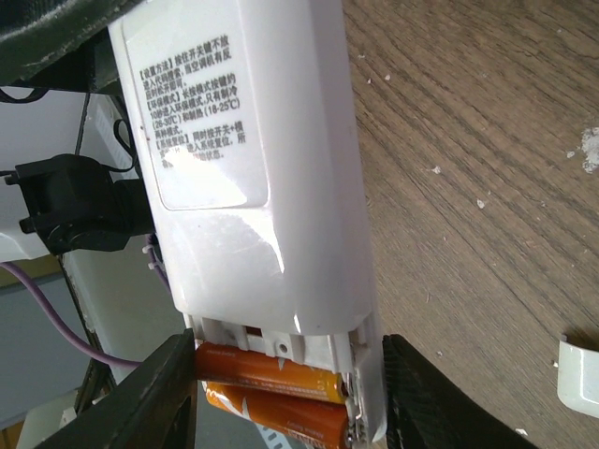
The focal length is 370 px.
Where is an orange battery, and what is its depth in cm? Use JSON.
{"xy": [231, 365], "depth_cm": 8.5}
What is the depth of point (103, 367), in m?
0.714
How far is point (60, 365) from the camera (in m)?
2.878
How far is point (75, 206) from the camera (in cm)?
31.8
